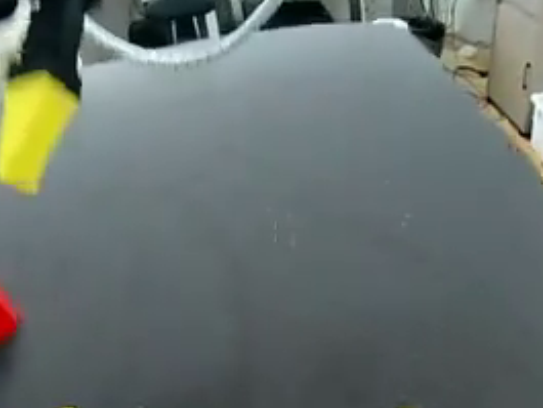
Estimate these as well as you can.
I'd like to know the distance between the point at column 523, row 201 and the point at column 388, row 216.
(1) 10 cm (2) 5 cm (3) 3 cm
(1) 10 cm
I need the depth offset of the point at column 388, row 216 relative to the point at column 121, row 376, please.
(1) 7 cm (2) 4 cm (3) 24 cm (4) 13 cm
(1) 7 cm
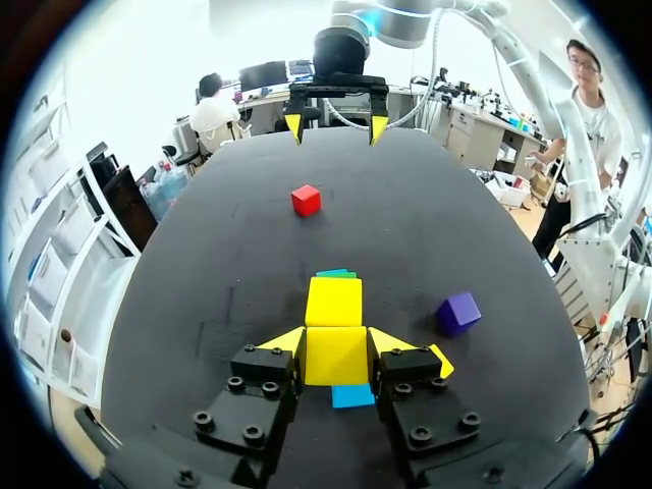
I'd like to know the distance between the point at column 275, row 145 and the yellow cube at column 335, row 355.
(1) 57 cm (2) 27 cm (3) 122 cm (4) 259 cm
(1) 57 cm
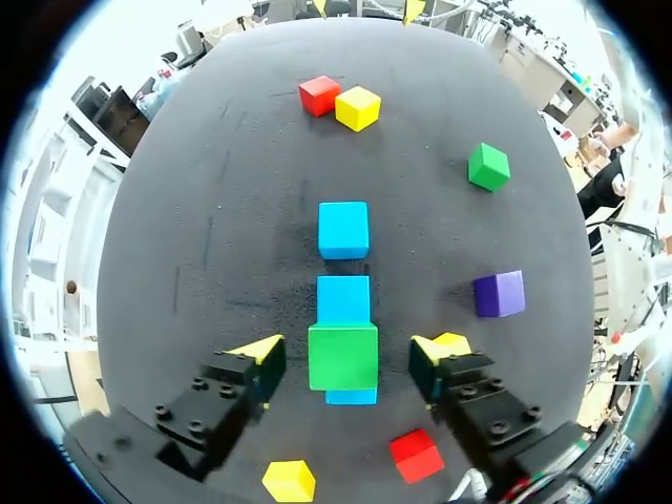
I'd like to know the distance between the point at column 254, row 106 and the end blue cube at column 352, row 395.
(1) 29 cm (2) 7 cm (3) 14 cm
(1) 29 cm
